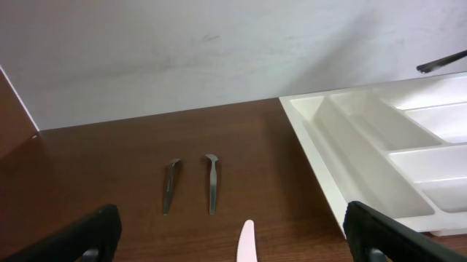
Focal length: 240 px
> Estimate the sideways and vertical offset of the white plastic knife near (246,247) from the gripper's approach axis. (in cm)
right: 1.5 centimeters, then down: 16.2 centimeters
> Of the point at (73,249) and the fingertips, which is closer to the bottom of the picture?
the point at (73,249)
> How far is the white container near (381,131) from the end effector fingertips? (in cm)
40.9 centimeters
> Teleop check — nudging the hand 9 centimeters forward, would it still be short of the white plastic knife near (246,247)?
yes
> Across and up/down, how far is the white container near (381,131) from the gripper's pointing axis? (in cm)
right: 25.8 centimeters, then down: 10.8 centimeters
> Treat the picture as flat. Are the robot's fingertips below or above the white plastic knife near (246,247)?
above
